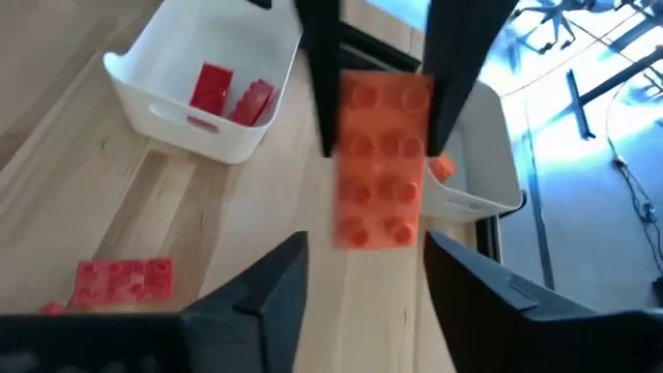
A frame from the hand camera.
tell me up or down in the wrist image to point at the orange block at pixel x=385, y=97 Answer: Up, as the camera sees it.
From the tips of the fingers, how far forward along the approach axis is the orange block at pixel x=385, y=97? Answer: Around 23 millimeters forward.
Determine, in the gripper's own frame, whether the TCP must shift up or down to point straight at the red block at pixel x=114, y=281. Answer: The gripper should go down.
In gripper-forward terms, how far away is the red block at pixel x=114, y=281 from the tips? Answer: 116 millimeters from the fingertips.
